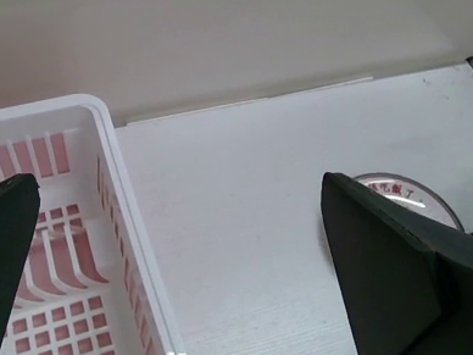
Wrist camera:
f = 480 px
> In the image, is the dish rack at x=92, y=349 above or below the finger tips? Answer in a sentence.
The dish rack at x=92, y=349 appears below the finger tips in the image.
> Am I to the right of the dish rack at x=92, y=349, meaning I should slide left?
Yes
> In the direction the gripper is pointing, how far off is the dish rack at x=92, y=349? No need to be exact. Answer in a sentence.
The axial distance from the jaws to the dish rack at x=92, y=349 is 5 cm.
